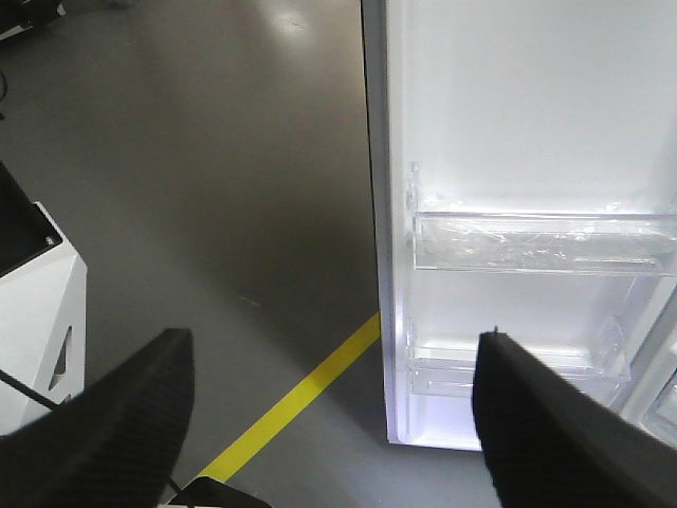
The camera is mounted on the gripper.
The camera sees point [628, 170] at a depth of 21 in.
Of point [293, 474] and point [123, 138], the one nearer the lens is point [293, 474].
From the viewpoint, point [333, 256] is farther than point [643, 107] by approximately 41 in.
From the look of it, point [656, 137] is 19 in from the camera.
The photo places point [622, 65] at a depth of 18 in.
